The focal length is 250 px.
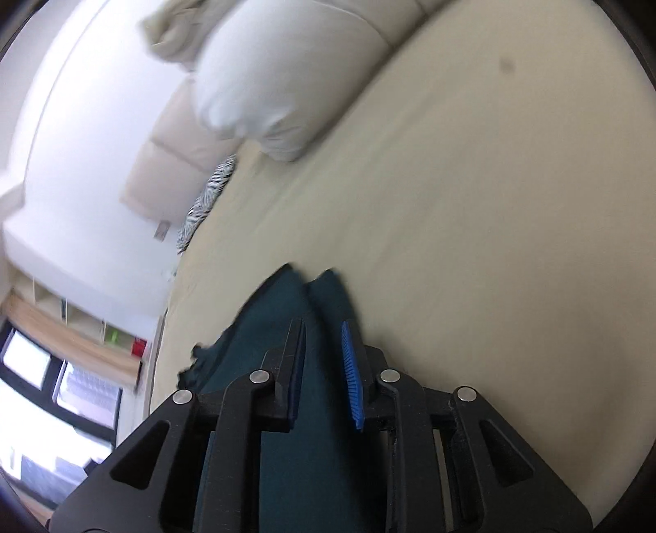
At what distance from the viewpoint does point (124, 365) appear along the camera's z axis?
1981 millimetres

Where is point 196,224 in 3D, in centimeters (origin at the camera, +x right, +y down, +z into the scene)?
(-70.6, -23.3, 126.8)

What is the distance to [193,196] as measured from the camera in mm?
1534

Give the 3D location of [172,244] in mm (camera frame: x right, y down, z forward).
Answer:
(-1300, -192, 1894)

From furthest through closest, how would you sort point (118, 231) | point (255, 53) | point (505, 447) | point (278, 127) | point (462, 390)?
point (118, 231), point (278, 127), point (255, 53), point (462, 390), point (505, 447)

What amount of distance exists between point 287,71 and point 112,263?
93.35 inches

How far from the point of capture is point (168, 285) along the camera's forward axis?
2049 mm

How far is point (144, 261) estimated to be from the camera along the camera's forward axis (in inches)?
72.98

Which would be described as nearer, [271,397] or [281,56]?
[271,397]

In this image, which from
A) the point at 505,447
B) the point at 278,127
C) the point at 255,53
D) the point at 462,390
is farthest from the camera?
the point at 278,127

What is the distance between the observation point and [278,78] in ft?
0.872

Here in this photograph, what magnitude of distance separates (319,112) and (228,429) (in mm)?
375

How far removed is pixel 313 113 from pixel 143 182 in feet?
5.709

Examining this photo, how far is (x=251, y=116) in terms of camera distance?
0.309 metres

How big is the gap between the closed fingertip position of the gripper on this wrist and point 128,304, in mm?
2363

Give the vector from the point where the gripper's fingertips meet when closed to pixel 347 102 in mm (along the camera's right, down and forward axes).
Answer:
(32, -278, 188)

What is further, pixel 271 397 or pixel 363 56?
pixel 363 56

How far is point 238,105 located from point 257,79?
4.8 cm

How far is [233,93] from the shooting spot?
0.911ft

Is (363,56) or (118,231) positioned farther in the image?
(118,231)

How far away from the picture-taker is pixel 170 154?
134.4cm

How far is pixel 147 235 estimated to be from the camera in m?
1.763

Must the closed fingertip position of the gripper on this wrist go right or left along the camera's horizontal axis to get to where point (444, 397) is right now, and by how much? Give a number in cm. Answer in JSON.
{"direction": "right", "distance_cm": 3.8}

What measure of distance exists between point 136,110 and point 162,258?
128.7 cm

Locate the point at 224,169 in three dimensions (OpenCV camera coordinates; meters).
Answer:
(-0.517, -0.503, 1.172)

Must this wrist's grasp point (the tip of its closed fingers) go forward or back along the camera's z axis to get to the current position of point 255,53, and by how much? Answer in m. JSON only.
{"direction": "forward", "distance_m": 0.114}

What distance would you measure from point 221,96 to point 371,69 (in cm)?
22.6
